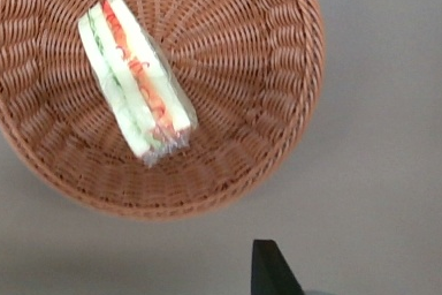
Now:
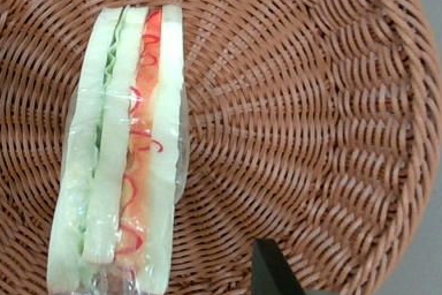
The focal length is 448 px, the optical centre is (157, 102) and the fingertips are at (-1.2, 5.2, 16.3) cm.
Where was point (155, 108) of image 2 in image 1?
[133, 47]
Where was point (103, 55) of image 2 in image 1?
[93, 43]
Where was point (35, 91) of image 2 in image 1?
[77, 88]
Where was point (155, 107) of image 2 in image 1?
[133, 47]
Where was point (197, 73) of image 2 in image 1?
[162, 12]
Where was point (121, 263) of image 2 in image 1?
[161, 124]
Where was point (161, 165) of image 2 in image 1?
[153, 70]
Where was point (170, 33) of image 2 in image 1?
[118, 7]
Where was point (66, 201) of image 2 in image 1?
[120, 115]
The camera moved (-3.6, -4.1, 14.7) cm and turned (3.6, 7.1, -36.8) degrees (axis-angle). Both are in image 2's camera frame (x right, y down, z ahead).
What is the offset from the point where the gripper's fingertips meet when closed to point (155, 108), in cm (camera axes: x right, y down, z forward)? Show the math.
In image 1: (133, 47)
Lens distortion: small
With the camera's turn undone = (133, 47) rotated by (-3.6, -7.1, 36.8) degrees = (110, 52)
Disparity in y = 52 − 108 = -56 px
Pixels from centre = 52 − 102 = -50 px
Depth = (focal length × move down − pixels from centre × move ahead) ÷ disparity = (448 × (-4.1) − (-50) × 14.7) ÷ (-56) = (-1836.8 − (-735)) ÷ (-56) = -1101.8 ÷ (-56) = 19.7 cm
Right of the camera = (x − centre x) × depth ÷ focal length = (155 − 157) × 19.7 ÷ 448 = -0.1 cm
Down from the camera = (y − centre y) × depth ÷ focal length = (108 − 102) × 19.7 ÷ 448 = 0.3 cm
Offset = (right, down, depth) − fingertips = (-0.1, 0.3, 19.7) − (-1.2, 5.2, 16.3) = (1.1, -4.9, 3.4) cm
Would the fingertips close on that exact spot? no
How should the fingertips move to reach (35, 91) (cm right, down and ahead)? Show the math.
In image 1: (77, 88)
Lens distortion: small
With the camera's turn undone = (77, 88) rotated by (-3.6, -7.1, 36.8) degrees = (39, 51)
Disparity in y = 51 − 91 = -40 px
Pixels from centre = 51 − 102 = -51 px
Depth = (focal length × move down − pixels from centre × move ahead) ÷ disparity = (448 × (-4.1) − (-51) × 14.7) ÷ (-40) = (-1836.8 − (-749.7)) ÷ (-40) = -1087.1 ÷ (-40) = 27.2 cm
Right of the camera = (x − centre x) × depth ÷ focal length = (35 − 157) × 27.2 ÷ 448 = -7.4 cm
Down from the camera = (y − centre y) × depth ÷ focal length = (91 − 102) × 27.2 ÷ 448 = -0.7 cm
Offset = (right, down, depth) − fingertips = (-7.4, -0.7, 27.2) − (-1.2, 5.2, 16.3) = (-6.2, -5.9, 10.9) cm
Would the fingertips close on that exact spot? no
